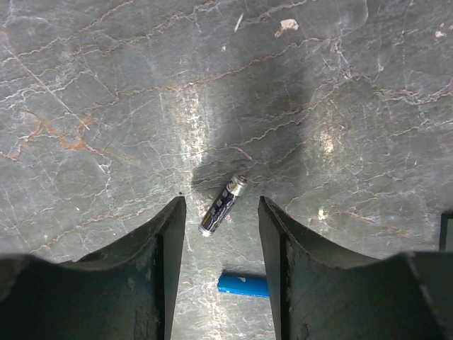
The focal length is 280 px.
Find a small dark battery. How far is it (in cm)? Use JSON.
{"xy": [222, 195], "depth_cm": 15.4}
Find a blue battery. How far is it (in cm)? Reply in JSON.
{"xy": [244, 285], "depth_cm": 17.2}
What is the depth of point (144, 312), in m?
0.074
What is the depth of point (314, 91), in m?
0.134
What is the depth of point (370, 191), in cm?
14.6
